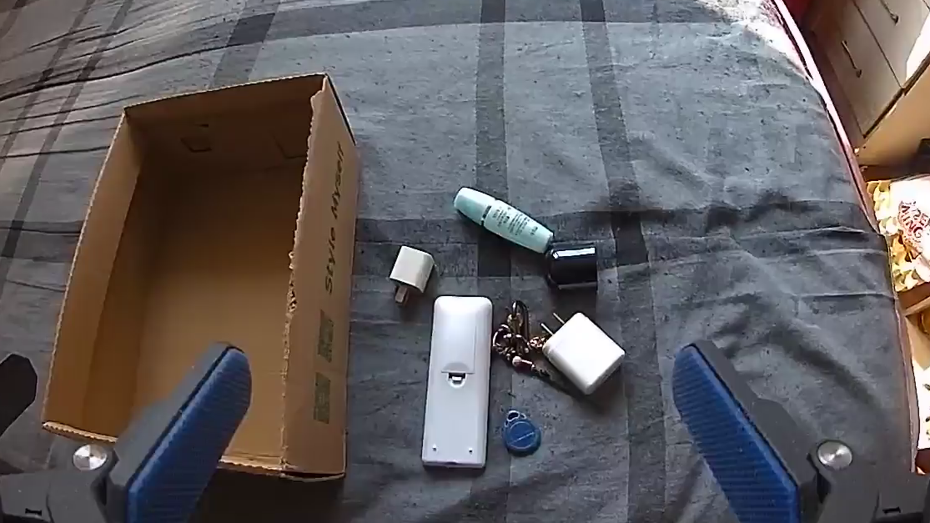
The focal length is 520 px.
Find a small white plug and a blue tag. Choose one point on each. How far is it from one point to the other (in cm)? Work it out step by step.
Small white plug: at (413, 268), depth ≈ 40.4 cm
Blue tag: at (519, 429), depth ≈ 35.0 cm
Difference in the image plane ≈ 14.0 cm
Depth difference = 40.4 − 35.0 = 5.4 cm
Straight-line distance = √(difference in the image plane² + depth difference²) = √(14.0² + 5.4²) = 15.0 cm
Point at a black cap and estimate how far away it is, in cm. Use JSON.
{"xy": [570, 264], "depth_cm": 38.7}
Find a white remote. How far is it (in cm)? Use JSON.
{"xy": [459, 347], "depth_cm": 37.8}
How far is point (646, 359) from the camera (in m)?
0.368
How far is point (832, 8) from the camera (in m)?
1.046
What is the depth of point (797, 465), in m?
0.066
